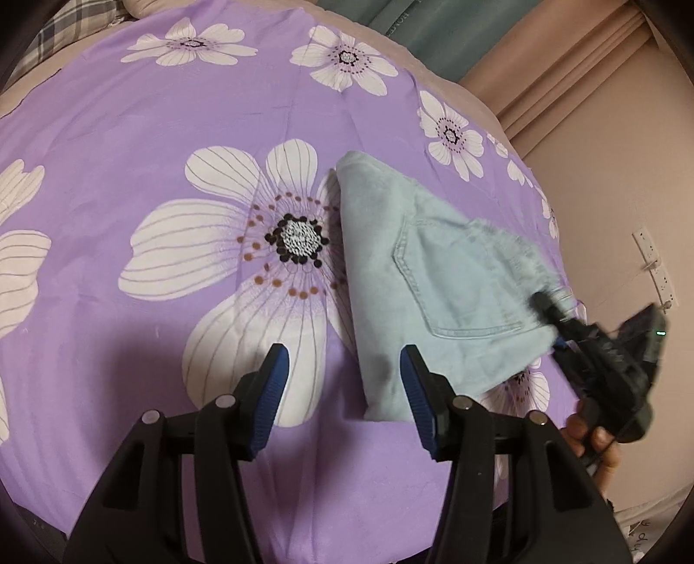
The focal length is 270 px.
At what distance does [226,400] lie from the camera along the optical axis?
0.243 feet

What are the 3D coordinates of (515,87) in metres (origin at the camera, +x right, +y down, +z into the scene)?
(0.883, -1.041, 0.911)

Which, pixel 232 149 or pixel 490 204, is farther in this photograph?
pixel 490 204

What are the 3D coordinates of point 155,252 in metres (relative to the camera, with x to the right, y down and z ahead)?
(-0.115, -0.018, 0.126)

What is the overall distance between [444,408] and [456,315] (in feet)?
0.366

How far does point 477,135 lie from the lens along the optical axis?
54.0cm

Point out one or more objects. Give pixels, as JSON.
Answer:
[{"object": "purple flowered bedspread", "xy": [130, 130]}, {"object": "socket", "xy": [650, 260]}]

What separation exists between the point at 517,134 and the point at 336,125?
5.023 ft

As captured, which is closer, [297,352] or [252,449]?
[252,449]

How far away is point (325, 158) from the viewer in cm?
25.1

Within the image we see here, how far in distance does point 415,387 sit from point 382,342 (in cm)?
5.8

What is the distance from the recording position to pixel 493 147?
0.568 m

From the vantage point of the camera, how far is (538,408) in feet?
0.854

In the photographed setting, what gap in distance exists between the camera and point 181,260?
133mm

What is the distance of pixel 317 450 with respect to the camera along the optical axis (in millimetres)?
123

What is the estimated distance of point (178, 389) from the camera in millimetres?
102

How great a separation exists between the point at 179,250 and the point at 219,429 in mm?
116

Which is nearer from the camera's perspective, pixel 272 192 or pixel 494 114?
pixel 272 192
